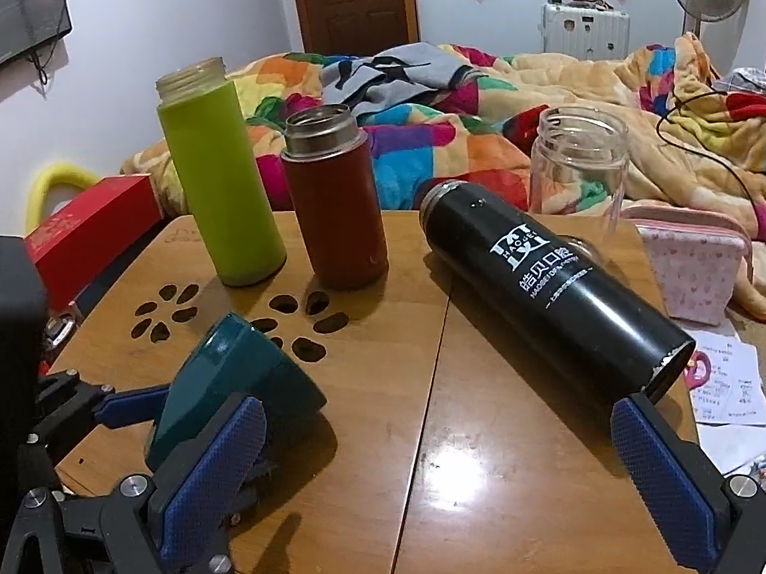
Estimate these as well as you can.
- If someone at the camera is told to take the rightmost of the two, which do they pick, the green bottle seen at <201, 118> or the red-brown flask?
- the red-brown flask
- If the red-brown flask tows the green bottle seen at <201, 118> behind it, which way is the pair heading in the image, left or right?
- right
